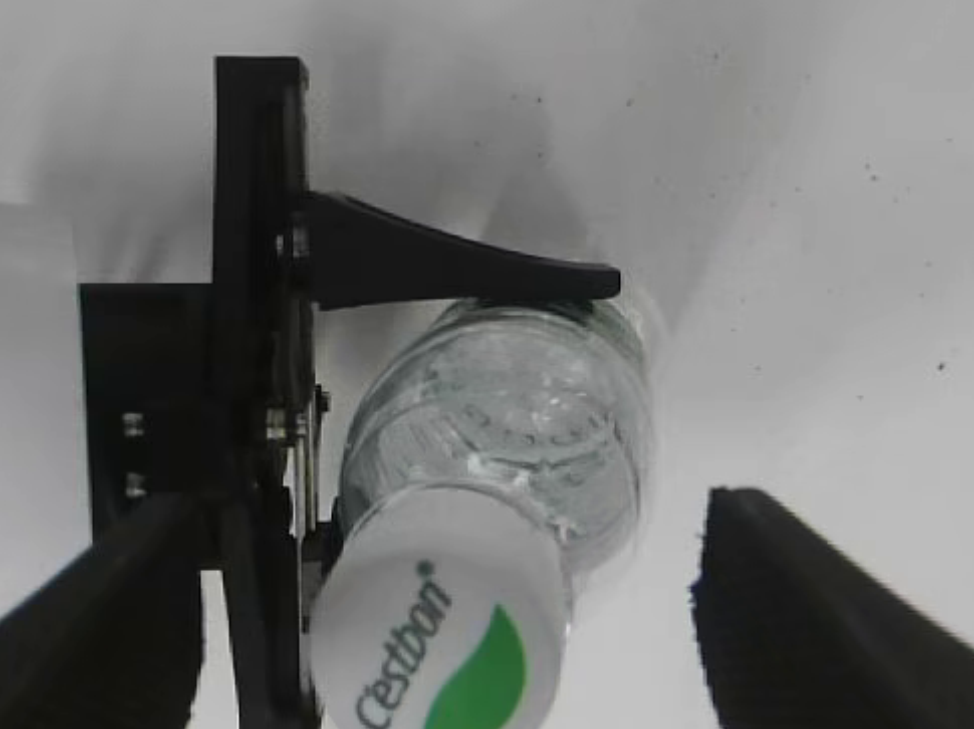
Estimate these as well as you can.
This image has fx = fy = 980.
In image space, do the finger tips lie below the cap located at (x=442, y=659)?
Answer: No.
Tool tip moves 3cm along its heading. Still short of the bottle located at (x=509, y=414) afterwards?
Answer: yes
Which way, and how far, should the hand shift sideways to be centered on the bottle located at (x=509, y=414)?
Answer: Around 1.1cm to the right.
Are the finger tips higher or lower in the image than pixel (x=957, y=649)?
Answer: The finger tips are higher in the image.
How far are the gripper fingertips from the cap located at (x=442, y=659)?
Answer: My estimate: 1.1cm.
